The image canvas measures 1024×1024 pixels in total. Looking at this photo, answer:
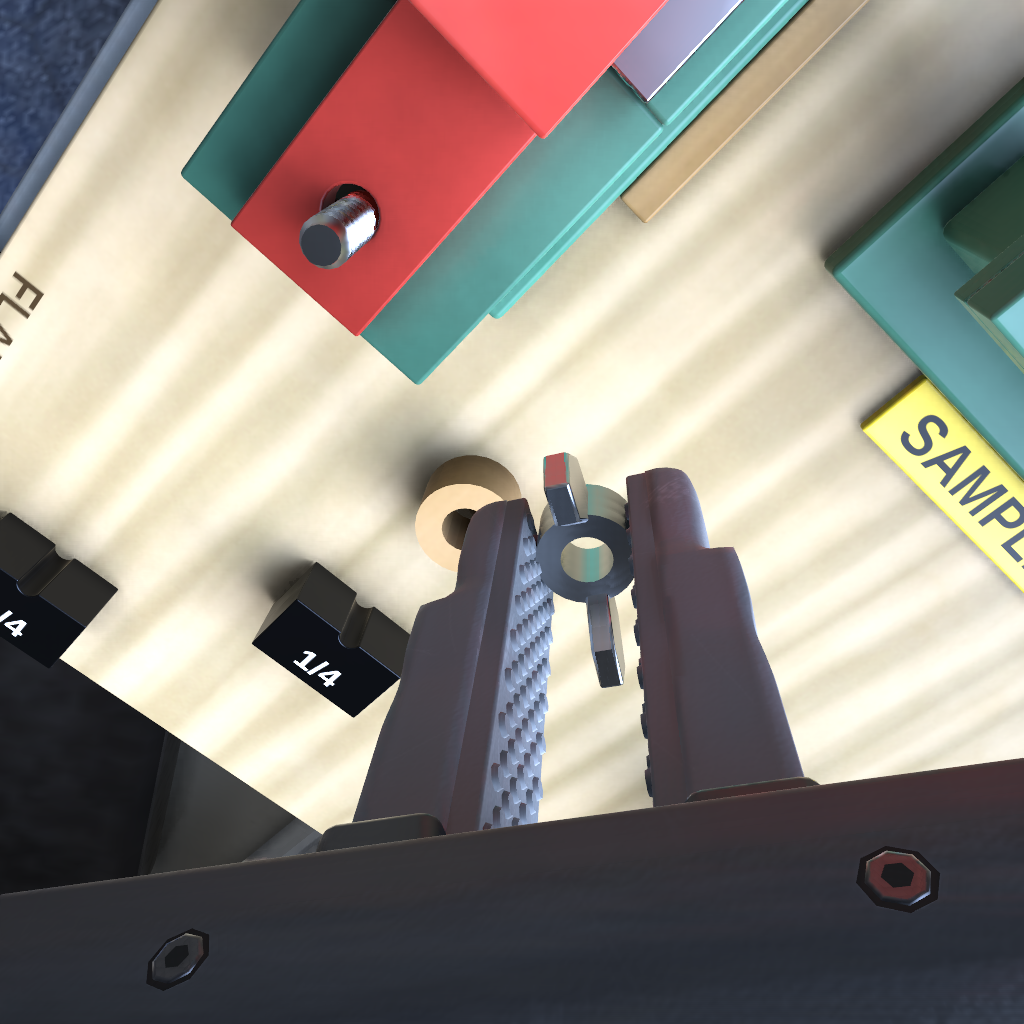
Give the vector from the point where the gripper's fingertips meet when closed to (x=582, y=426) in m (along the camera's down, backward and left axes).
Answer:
(-0.030, -0.109, -0.008)

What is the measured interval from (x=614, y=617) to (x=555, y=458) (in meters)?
0.033

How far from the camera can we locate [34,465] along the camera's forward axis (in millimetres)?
282

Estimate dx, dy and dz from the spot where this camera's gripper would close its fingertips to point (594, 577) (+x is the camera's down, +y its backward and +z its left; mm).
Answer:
(7, 6, -1)

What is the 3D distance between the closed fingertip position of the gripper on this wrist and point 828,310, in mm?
129

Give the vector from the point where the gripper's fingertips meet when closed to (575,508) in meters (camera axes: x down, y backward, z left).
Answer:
(-0.004, 0.024, 0.004)

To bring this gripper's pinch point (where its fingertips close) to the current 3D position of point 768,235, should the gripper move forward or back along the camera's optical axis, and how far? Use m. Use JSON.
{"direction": "forward", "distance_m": 0.079}

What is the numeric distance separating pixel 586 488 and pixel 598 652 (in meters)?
0.027

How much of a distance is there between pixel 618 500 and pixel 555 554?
0.015m

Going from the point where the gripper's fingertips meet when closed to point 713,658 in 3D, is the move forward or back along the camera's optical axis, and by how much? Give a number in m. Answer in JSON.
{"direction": "back", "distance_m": 0.055}

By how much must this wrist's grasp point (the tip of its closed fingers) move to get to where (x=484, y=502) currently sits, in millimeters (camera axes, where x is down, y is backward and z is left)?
(-7, -101, 21)

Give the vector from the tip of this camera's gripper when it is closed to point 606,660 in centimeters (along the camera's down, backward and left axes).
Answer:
(2.0, 1.1, -0.2)

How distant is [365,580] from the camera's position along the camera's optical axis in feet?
0.963

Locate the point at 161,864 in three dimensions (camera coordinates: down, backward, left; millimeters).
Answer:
(678, -1667, 675)

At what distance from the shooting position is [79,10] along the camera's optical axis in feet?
2.782

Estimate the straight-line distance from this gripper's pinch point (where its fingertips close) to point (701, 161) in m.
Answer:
0.119

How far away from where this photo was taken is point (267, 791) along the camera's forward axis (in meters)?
0.345

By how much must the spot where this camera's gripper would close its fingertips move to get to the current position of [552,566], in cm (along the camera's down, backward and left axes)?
(0.5, 0.8, 0.7)

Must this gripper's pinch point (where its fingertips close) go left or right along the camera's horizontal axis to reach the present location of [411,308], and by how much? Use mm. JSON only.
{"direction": "left", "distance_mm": 32}

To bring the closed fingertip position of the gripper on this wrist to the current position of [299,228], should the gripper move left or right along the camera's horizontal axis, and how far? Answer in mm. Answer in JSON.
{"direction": "left", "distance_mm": 49}
